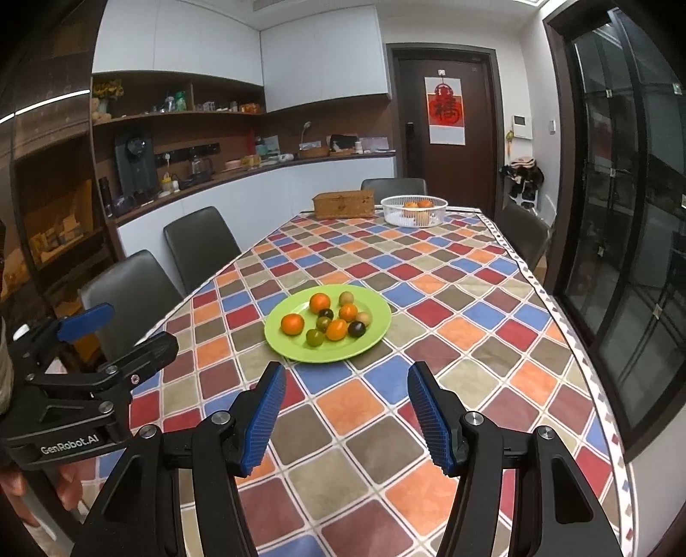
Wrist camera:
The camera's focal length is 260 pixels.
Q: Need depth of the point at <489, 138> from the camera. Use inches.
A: Approximately 73.9 in.
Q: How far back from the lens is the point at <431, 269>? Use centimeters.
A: Approximately 62.7 cm.
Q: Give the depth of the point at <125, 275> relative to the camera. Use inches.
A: Approximately 28.2 in.
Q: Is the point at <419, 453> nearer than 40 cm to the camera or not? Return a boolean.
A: True
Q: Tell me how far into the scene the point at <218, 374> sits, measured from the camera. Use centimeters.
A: Approximately 38.2 cm.
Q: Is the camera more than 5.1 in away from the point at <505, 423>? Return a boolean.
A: True
